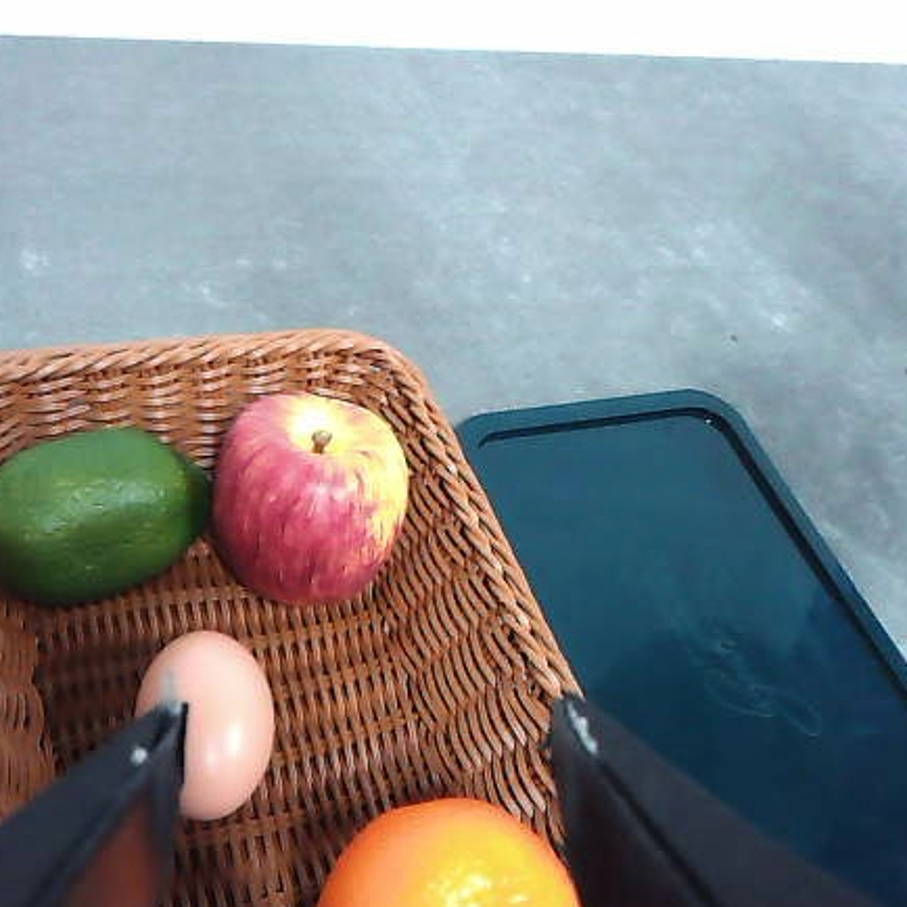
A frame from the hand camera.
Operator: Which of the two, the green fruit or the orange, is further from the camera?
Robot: the green fruit
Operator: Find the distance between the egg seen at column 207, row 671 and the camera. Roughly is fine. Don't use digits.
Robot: thirty centimetres
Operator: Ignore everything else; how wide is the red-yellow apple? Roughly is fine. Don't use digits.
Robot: seven centimetres
